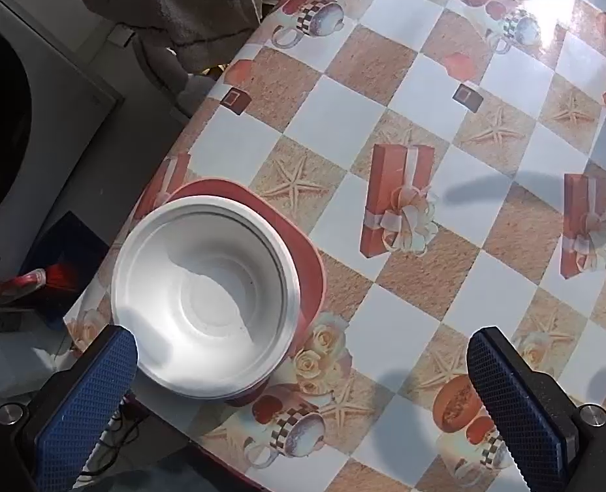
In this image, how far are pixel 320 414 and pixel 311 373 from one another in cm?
3.5

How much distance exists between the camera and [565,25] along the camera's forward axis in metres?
0.308

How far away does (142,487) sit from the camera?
31.3 cm

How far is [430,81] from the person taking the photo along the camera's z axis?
0.316 meters

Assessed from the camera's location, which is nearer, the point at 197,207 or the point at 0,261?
the point at 197,207

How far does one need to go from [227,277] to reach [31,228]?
2.733 feet

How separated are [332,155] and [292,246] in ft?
0.295

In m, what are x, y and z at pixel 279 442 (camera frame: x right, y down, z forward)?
(-0.019, 0.159, 0.297)

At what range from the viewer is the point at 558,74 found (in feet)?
0.997

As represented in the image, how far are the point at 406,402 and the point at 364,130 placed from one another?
0.220 meters

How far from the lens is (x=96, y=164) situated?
3.017ft

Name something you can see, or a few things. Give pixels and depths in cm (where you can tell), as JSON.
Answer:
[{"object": "table", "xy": [494, 134], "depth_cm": 30.6}, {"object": "red plate", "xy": [307, 267]}]

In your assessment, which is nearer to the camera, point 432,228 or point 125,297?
point 125,297

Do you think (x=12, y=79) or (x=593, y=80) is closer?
(x=593, y=80)

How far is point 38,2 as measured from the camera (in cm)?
64.5

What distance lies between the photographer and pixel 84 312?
0.329 meters

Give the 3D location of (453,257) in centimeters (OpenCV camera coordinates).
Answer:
(11.7, 1.0, 30.0)

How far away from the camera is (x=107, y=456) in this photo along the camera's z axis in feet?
2.804
